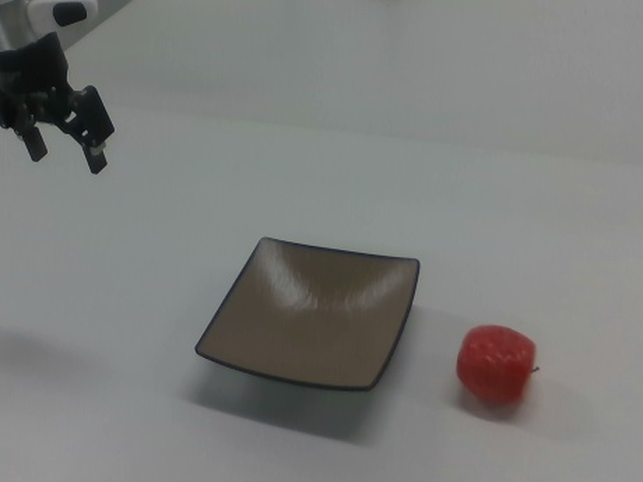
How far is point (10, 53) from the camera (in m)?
0.86
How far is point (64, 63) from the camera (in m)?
0.89
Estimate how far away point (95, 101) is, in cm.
88.7
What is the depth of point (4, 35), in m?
0.83
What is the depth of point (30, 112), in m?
0.93
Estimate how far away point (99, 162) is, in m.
0.93
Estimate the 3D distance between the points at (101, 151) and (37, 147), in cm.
9.9
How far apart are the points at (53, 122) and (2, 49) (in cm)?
9.8
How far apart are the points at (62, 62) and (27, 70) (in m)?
0.04
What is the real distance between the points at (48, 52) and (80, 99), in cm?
5.8
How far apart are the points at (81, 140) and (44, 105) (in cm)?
5.4
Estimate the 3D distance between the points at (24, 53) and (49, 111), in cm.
7.4
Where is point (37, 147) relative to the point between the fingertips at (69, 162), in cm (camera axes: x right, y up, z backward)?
-4.0, 1.8, -1.4
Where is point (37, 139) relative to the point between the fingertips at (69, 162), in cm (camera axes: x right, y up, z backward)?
-3.9, 2.7, -1.2
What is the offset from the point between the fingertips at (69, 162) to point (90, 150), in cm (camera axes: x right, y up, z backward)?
3.1, 1.4, 4.8
